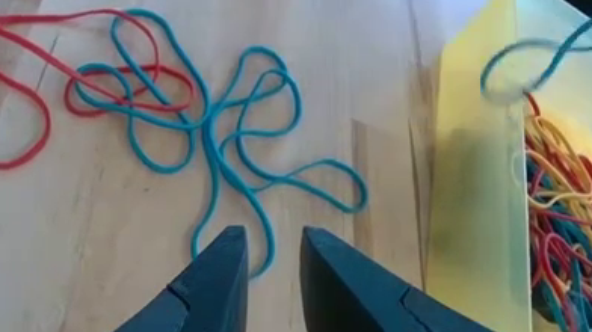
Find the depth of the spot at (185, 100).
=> I'd say 24.0 centimeters.
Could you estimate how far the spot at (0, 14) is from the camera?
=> I'd estimate 20.7 centimeters.
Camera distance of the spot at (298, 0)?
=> That's 31.3 centimeters.
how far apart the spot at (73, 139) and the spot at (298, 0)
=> Close to 17.3 centimeters.
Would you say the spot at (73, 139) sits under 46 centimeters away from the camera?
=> Yes.
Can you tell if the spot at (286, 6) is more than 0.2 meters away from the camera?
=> Yes.
